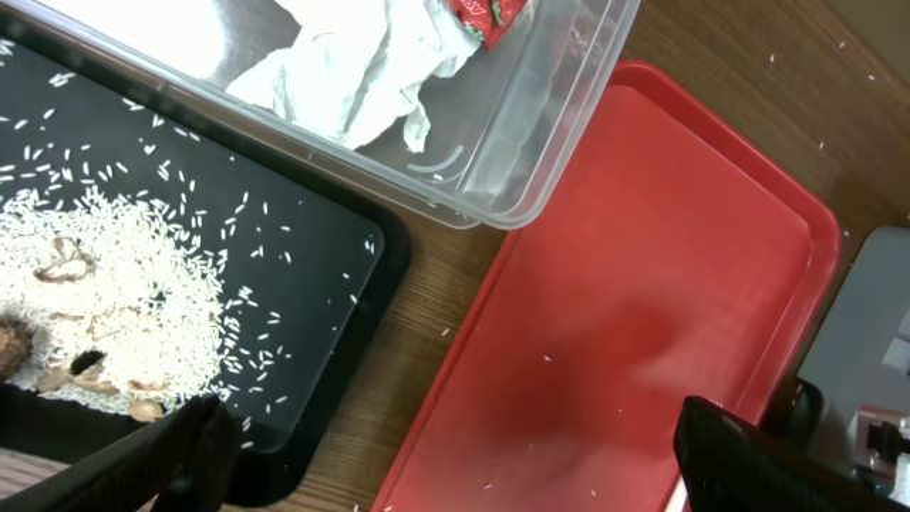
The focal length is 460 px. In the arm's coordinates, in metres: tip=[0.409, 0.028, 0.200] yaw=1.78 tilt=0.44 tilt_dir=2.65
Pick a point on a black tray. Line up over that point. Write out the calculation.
Black tray: pixel (59, 431)
Going straight down, the gripper lands at: (358, 270)
Gap right in the picture ~ -0.164 m
Gap up in the picture ~ -0.083 m
Picture right, in the arm's axes = (cos(yaw), sin(yaw)) = (cos(1.78), sin(1.78)) = (-0.208, 0.978)
Picture up, in the arm's axes = (-sin(yaw), cos(yaw)) = (-0.978, -0.208)
Move = gap right * picture right + gap up * picture up = -0.164 * (-0.208, 0.978) + (-0.083) * (-0.978, -0.208) = (0.115, -0.143) m
Target = tip + move = (0.409, 0.028) + (0.115, -0.143) = (0.524, -0.115) m
Distance to move = sqrt(0.115**2 + (-0.143)**2) = 0.184 m
Lined up already (within 0.02 m)? 0.184 >= 0.02, so no
